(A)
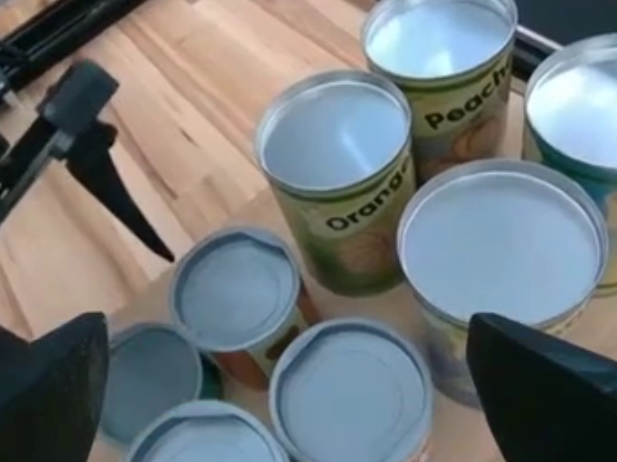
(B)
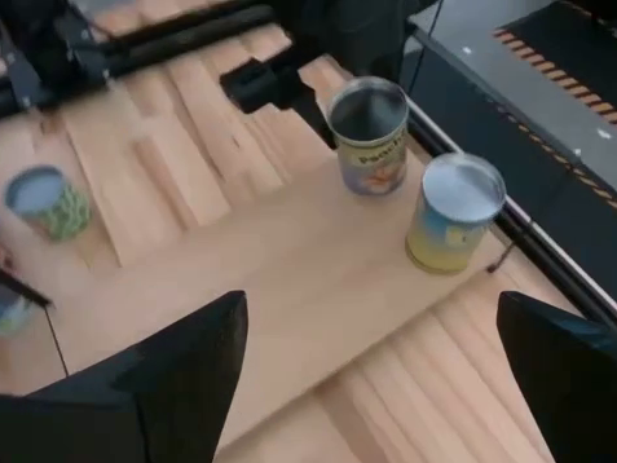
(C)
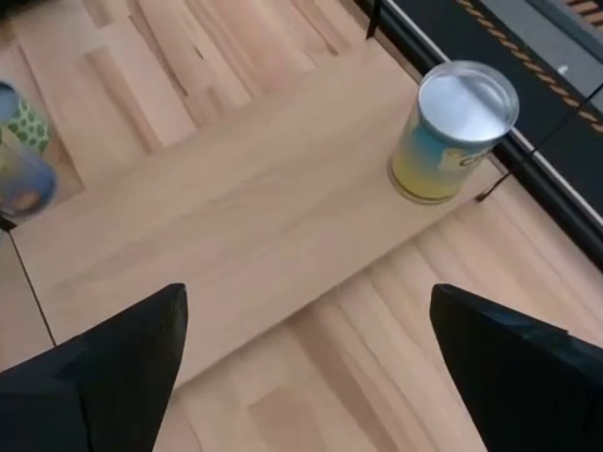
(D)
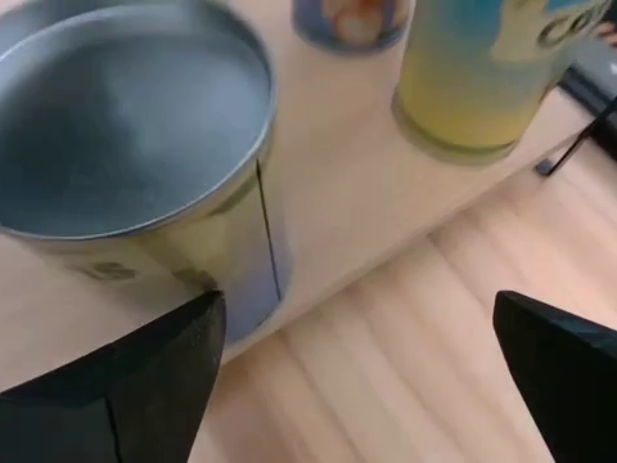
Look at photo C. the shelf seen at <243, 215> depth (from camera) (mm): 358
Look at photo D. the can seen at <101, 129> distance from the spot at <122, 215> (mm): 23
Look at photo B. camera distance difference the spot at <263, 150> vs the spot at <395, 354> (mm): 148
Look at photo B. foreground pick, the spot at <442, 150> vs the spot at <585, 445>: spot at <585, 445>
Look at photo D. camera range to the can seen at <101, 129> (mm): 91
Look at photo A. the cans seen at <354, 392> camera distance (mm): 241
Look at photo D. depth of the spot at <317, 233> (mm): 181
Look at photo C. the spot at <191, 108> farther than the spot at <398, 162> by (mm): 95
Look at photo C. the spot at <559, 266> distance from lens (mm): 394
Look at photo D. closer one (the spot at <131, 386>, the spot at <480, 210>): spot at <131, 386>
